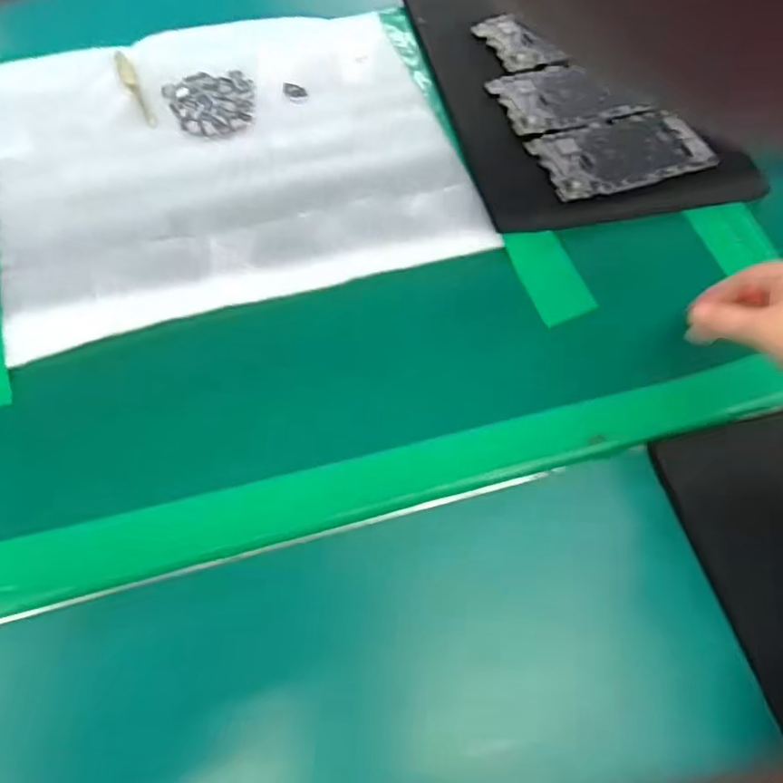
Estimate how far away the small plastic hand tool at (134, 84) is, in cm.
53.4
